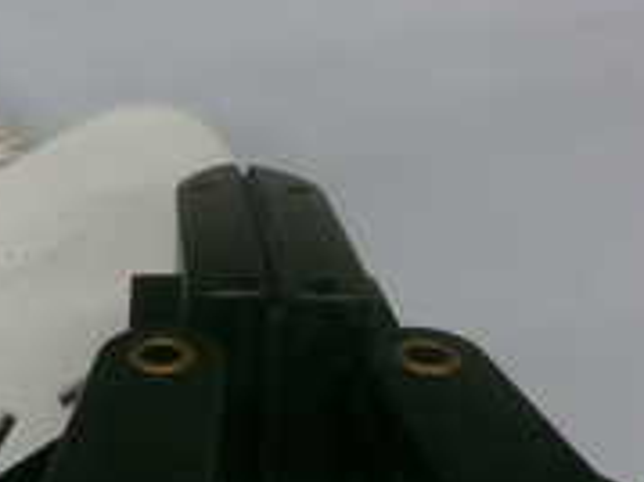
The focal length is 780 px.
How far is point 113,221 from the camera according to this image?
12.5 centimetres

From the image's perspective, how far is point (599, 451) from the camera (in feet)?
0.487

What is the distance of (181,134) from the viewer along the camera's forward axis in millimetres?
133

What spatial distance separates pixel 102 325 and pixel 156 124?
0.122ft

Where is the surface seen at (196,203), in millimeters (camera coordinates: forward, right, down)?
(102, -17, -5)

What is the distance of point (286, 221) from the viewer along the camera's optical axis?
0.326ft

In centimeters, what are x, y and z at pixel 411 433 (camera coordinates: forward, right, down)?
(6.9, 0.7, 1.7)

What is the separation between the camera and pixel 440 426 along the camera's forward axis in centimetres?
6.9

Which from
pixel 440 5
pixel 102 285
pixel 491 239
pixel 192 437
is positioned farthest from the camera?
pixel 440 5

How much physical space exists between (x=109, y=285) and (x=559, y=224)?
0.092 meters

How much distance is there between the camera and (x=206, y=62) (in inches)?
6.95

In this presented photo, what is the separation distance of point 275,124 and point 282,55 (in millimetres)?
18

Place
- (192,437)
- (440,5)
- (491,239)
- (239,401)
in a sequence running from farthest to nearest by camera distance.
1. (440,5)
2. (491,239)
3. (239,401)
4. (192,437)

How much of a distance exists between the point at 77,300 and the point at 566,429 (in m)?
0.091

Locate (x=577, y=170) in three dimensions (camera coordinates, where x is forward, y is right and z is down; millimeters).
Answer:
(170, 51, -14)

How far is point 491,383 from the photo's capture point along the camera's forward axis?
7.7 centimetres

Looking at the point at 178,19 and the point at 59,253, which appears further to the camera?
the point at 178,19

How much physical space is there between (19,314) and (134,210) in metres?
0.025

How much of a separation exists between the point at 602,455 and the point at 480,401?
3.36 inches

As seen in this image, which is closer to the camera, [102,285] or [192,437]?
[192,437]

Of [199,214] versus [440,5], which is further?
[440,5]

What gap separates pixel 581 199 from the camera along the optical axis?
6.59 inches

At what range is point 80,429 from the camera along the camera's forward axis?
2.53 inches
